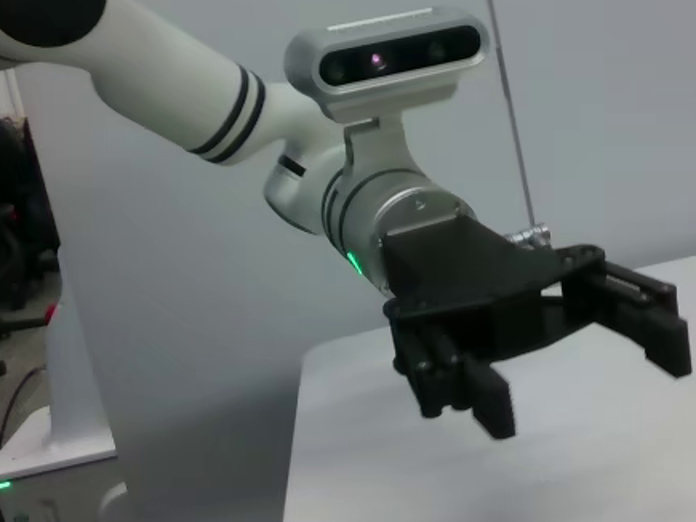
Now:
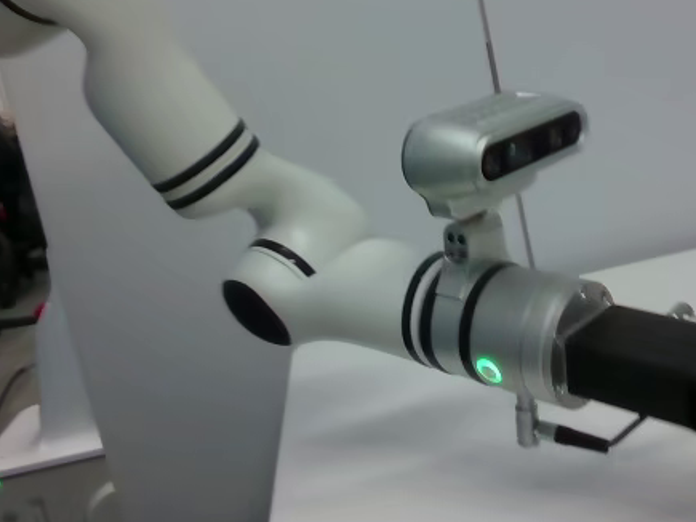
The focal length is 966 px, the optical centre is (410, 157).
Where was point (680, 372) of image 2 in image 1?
moved
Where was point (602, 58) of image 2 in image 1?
[611, 60]
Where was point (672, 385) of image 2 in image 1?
moved
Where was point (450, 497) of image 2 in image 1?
[460, 496]
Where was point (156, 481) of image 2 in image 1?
[167, 481]
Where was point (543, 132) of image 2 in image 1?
moved
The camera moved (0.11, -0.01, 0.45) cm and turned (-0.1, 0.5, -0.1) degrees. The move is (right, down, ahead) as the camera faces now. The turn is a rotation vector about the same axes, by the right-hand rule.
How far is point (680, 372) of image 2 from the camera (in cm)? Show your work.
Match in image 1: it moved, so can't triangulate
Depth by eye ≈ 45.1 cm
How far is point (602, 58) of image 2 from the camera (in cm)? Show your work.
Match in image 1: (611, 60)
Lens distortion: small
Without the rotation = (611, 60) rotated by (0.1, -0.5, 0.1) degrees = (602, 59)
Parallax in y = 59 - 58 = 1 px, too small to triangulate
Depth by eye ≈ 90.2 cm
